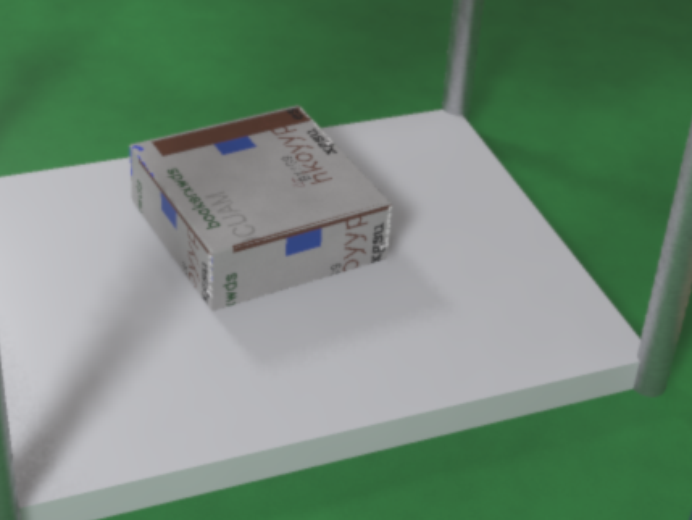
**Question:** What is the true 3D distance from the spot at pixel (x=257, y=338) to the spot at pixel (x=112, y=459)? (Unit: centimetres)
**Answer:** 7.6 cm

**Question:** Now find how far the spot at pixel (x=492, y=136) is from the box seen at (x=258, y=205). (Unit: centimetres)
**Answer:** 16.5 cm

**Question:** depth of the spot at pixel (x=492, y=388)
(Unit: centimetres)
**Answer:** 50.1 cm

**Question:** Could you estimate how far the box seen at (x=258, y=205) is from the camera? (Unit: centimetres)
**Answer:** 53.3 cm

